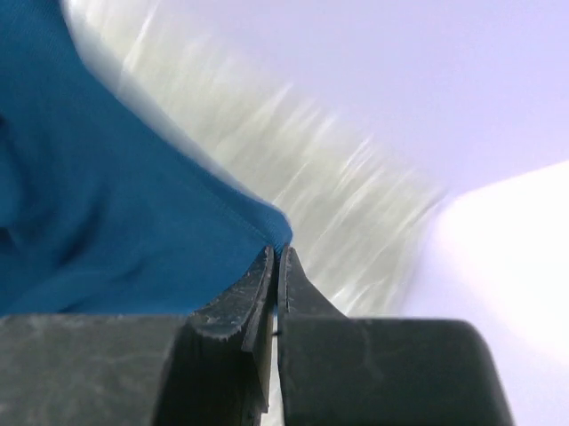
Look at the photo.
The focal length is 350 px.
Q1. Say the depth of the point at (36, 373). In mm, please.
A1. 31mm

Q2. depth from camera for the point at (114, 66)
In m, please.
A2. 0.568m

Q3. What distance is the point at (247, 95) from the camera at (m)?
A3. 0.598m

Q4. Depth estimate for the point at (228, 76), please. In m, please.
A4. 0.578m

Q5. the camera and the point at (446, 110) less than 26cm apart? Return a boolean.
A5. false

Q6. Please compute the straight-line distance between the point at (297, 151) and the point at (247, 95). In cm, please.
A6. 13.1cm

